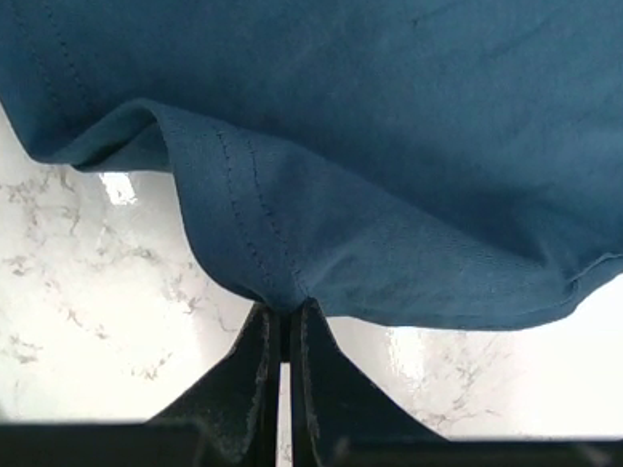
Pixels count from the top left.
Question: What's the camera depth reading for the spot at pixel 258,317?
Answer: 13 cm

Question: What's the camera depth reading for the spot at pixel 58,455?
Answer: 3 cm

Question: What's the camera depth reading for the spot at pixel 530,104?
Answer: 19 cm

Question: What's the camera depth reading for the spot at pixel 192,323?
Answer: 20 cm

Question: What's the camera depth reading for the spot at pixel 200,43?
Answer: 15 cm

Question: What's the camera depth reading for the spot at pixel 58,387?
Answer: 20 cm

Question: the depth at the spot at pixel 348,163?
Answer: 19 cm

